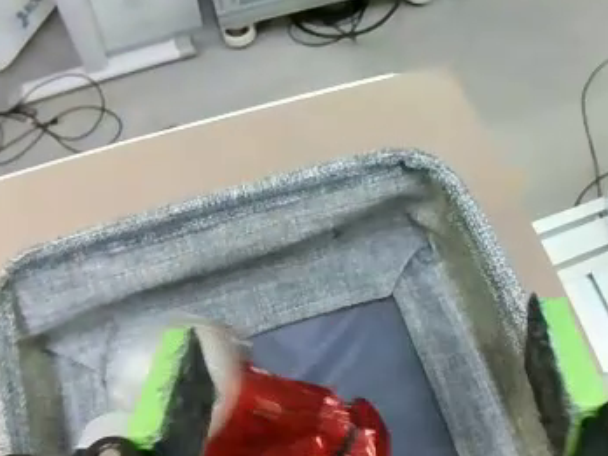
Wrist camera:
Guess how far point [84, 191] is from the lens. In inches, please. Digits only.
14.9
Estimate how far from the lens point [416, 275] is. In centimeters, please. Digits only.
33.5
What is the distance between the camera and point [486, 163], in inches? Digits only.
15.0
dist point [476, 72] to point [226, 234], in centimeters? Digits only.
134.6
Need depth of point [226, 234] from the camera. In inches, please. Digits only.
11.5
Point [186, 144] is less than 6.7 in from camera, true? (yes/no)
no
